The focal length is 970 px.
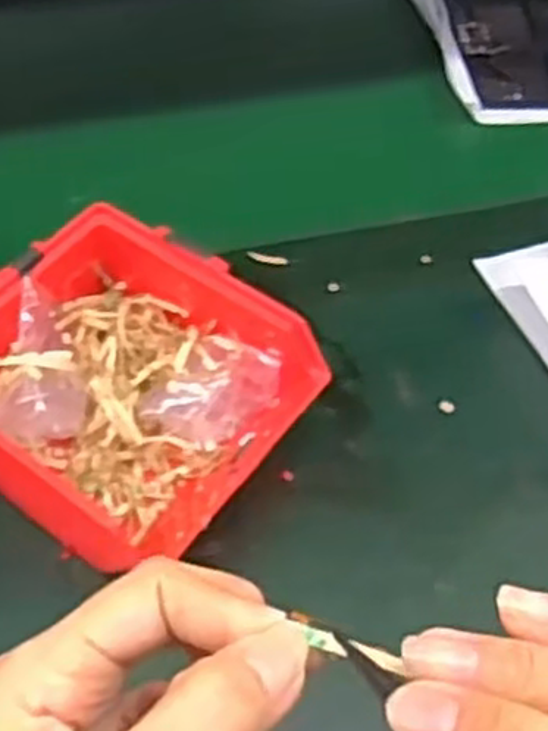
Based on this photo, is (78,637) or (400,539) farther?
(400,539)

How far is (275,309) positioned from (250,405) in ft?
0.162

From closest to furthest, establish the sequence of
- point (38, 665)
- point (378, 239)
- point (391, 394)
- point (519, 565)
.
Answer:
point (38, 665), point (519, 565), point (391, 394), point (378, 239)

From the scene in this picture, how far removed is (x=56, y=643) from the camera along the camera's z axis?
0.756ft

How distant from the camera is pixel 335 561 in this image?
0.424 meters

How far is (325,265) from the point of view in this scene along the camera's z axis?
20.09 inches

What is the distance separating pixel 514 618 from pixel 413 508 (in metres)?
0.224

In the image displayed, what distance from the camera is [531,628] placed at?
214 millimetres

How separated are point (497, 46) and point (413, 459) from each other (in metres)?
0.337

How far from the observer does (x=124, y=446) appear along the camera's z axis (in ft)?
1.407

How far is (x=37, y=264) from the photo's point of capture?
423 millimetres

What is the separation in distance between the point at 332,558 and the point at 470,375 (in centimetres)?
11.5

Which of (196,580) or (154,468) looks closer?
(196,580)

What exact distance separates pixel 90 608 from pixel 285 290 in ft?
0.941

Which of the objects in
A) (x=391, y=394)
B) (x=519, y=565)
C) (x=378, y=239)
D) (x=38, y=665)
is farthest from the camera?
(x=378, y=239)

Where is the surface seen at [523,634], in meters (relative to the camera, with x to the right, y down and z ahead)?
(0.051, 0.055, 0.213)

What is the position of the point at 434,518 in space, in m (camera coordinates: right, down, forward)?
(0.069, 0.065, 0.437)

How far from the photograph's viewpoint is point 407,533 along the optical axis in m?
0.432

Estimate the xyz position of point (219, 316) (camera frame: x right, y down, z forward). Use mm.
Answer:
(-25, -22, 435)

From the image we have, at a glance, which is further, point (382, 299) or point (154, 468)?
point (382, 299)

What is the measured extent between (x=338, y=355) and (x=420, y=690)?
0.932 feet

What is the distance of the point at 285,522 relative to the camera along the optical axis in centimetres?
43.2

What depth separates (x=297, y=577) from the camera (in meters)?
0.419
